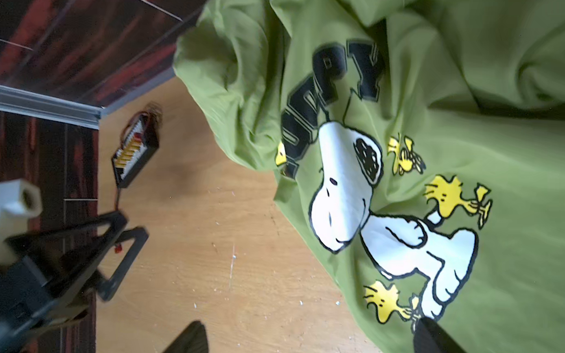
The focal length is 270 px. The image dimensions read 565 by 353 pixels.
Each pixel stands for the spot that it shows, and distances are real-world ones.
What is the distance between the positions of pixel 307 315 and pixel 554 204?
24.0 cm

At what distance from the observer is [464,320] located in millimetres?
188

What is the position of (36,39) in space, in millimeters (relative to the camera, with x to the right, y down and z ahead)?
(-366, -193, 449)

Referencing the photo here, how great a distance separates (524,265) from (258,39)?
0.261 m

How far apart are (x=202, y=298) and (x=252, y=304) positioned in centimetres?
10.5

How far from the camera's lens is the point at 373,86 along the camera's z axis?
0.199 metres

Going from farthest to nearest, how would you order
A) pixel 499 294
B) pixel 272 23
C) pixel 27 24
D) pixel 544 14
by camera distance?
pixel 27 24, pixel 272 23, pixel 499 294, pixel 544 14

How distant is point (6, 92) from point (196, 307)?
0.589 metres

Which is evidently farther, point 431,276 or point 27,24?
point 27,24

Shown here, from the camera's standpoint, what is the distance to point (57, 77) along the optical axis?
0.573 meters

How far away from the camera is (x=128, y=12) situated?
1.291 feet

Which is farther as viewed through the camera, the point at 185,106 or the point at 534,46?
the point at 185,106

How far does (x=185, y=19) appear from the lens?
412 mm

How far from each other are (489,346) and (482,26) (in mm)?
208

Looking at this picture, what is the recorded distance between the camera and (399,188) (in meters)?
0.216

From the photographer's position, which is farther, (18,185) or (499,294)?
(18,185)

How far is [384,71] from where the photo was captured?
0.199m

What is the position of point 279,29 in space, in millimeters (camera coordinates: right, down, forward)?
(-1, -123, 243)

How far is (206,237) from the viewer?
417 mm

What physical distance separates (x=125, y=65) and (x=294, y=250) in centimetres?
46.0

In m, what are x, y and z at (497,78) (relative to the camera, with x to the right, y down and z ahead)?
(0.133, -0.057, 0.156)

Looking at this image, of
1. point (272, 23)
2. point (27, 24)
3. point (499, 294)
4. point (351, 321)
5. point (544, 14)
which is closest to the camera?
point (544, 14)

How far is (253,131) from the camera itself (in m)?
0.264
